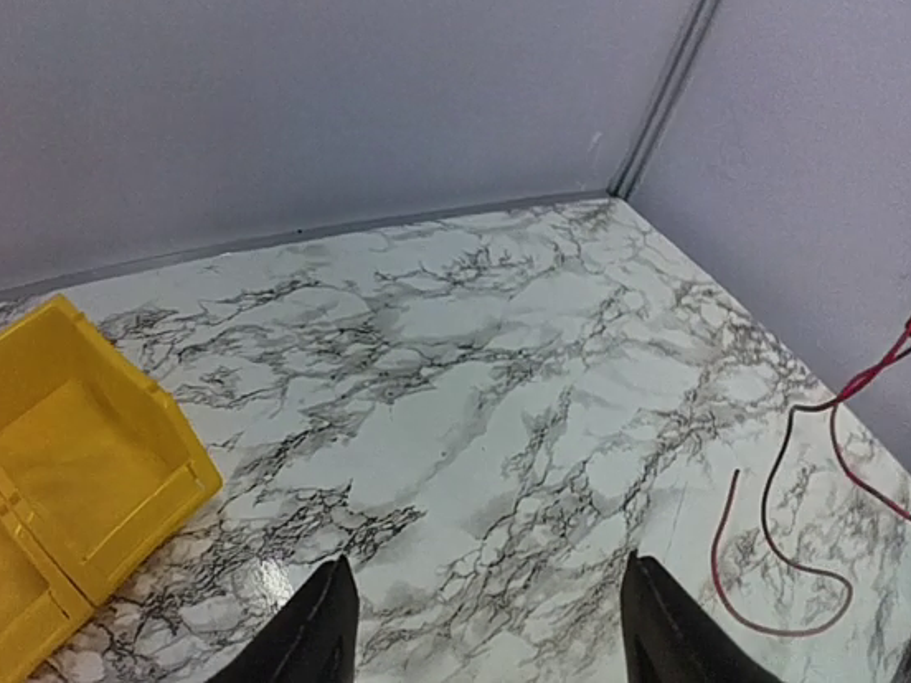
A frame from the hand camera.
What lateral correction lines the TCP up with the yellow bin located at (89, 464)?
Around 11.0 inches to the left.

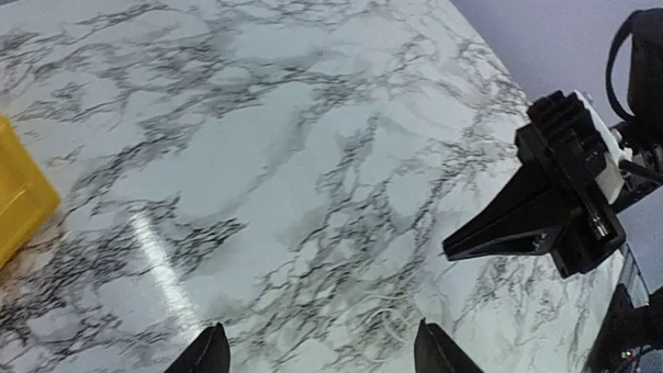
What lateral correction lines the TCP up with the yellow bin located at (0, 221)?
Around 7.9 inches to the left.

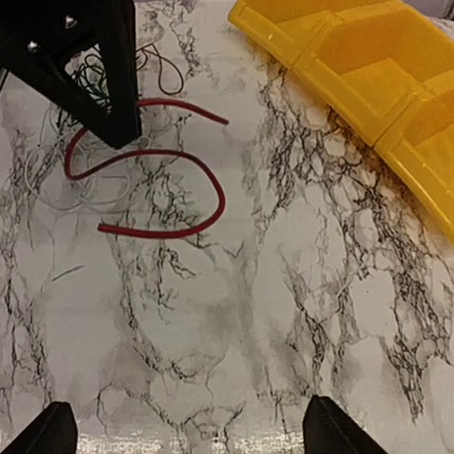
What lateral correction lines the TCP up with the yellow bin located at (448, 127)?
Around 11.6 inches to the right.

